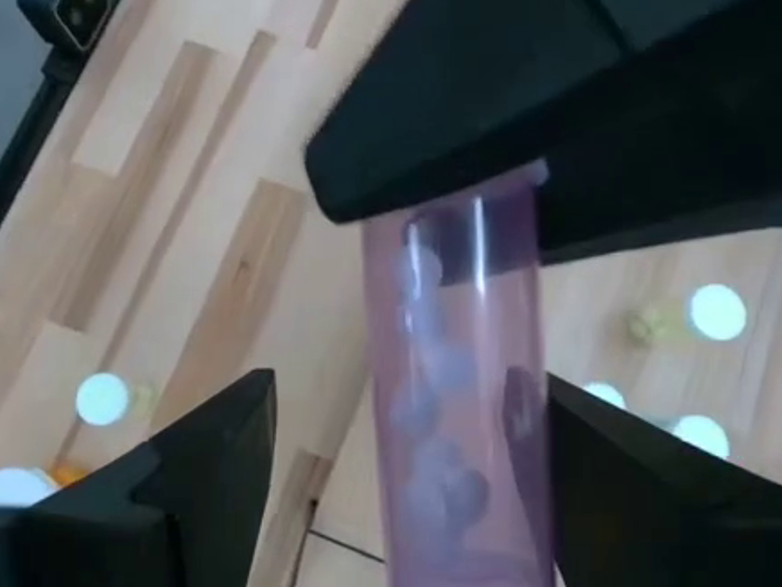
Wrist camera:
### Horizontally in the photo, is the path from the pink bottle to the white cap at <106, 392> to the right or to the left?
left

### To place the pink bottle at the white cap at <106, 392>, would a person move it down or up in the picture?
down

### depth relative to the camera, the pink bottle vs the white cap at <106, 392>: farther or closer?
closer

